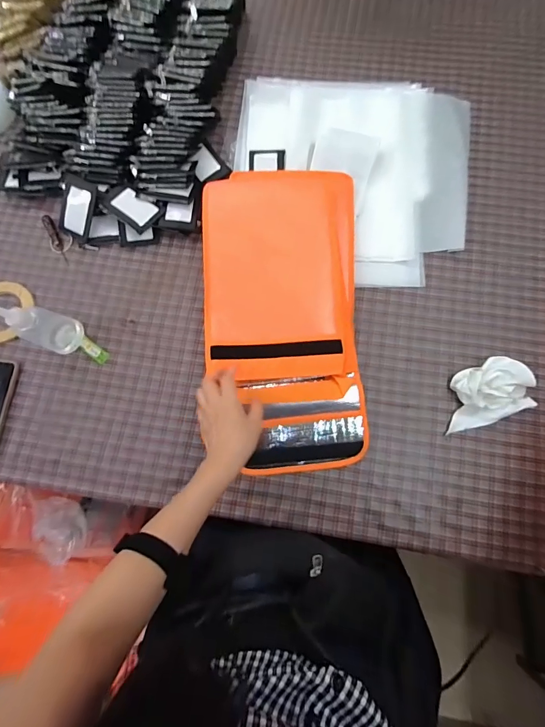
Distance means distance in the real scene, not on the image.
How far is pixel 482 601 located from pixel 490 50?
56.52 inches

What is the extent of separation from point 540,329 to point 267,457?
1.718 feet

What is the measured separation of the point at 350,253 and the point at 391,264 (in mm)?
83

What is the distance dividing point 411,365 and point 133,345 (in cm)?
49.9

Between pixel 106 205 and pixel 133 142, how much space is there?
0.447 feet

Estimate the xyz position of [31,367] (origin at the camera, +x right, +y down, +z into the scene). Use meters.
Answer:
(-0.434, 0.003, 0.705)

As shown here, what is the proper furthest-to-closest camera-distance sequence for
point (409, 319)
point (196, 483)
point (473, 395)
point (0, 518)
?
point (0, 518), point (409, 319), point (473, 395), point (196, 483)

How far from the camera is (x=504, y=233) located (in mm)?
674

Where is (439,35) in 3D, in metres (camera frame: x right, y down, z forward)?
(0.363, -0.712, 0.745)

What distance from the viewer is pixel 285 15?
2.588 ft

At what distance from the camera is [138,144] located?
2.314 feet

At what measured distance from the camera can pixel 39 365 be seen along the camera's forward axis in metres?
0.704

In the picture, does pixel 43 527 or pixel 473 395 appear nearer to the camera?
pixel 473 395

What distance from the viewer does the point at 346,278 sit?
0.653 metres

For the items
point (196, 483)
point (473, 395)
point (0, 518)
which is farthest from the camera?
point (0, 518)

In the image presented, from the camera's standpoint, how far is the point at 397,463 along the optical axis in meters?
0.633

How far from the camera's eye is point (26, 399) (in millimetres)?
692

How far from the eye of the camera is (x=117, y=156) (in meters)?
0.705

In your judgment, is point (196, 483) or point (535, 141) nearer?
point (196, 483)

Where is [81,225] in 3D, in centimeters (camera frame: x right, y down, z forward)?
(-36.5, -26.9, 71.9)

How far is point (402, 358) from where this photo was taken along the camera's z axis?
2.162ft

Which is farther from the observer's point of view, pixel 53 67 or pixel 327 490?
pixel 53 67

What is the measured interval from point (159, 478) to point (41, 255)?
48.9cm
